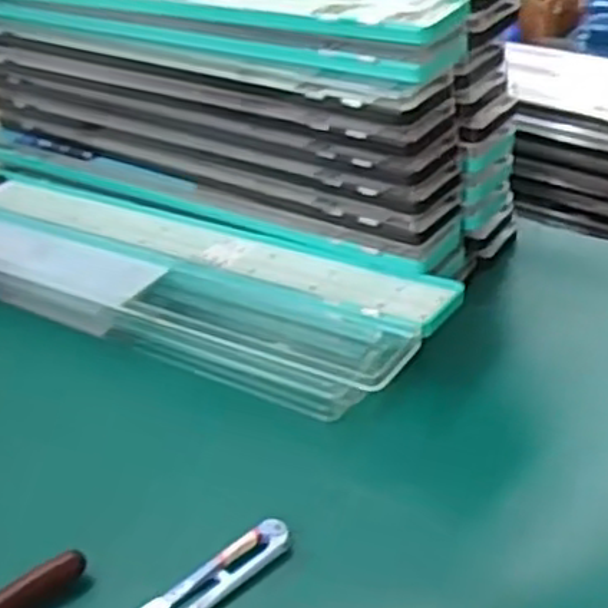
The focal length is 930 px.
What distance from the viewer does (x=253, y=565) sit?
46.3 centimetres

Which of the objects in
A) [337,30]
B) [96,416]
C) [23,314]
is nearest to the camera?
[337,30]

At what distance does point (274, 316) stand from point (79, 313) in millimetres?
147

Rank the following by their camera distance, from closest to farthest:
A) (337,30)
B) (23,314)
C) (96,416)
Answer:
(337,30) < (96,416) < (23,314)

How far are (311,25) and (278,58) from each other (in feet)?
0.14

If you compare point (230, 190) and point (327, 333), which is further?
point (230, 190)

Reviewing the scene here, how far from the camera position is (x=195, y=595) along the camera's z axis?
45.1 cm

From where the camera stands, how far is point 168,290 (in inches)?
25.54

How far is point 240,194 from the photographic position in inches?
27.36

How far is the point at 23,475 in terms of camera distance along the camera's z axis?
551 millimetres

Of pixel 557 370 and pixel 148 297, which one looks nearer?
pixel 148 297

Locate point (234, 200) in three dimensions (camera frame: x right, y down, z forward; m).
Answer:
(-0.052, -0.077, 0.694)

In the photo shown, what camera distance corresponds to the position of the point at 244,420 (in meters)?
0.64

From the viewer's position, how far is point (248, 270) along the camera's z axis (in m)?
0.63

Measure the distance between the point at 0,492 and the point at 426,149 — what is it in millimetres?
323

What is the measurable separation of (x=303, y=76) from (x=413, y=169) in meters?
0.10

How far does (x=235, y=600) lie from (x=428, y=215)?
270 millimetres

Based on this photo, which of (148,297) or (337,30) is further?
(148,297)

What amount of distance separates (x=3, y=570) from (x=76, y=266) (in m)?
0.25

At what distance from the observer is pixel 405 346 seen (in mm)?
545

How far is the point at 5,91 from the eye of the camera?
80.5cm

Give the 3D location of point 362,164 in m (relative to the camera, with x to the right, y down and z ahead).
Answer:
(0.036, -0.087, 0.578)

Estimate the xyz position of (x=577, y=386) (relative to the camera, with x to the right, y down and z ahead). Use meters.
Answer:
(0.216, 0.065, 0.733)
